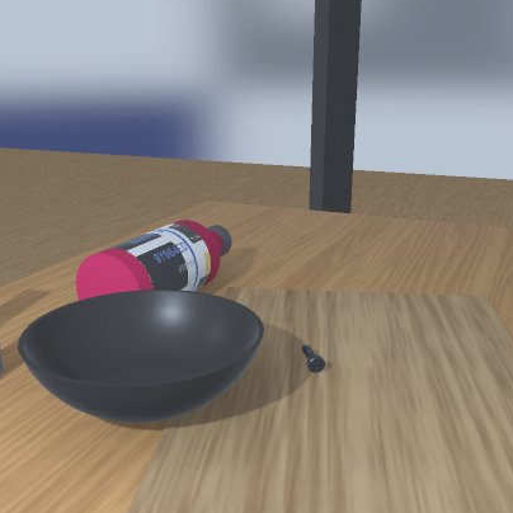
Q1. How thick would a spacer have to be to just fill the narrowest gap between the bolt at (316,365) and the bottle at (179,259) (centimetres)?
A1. 12.0 cm

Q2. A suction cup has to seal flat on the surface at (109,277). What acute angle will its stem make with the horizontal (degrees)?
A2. 0 deg

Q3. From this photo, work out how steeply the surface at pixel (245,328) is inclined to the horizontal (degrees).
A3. 65 deg

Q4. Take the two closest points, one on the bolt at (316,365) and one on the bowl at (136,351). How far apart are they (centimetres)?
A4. 4.5 cm

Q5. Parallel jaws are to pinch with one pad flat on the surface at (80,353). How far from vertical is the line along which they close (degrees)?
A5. 45 deg

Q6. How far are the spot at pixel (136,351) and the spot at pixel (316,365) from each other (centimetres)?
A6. 12.1 cm

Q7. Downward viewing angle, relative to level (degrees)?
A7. 17 deg

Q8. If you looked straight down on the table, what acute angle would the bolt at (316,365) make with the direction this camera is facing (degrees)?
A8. 12 deg

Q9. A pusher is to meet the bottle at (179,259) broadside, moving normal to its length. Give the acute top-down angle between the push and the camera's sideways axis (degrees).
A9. 26 deg

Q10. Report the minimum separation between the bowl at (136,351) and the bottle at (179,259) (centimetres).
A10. 2.2 cm

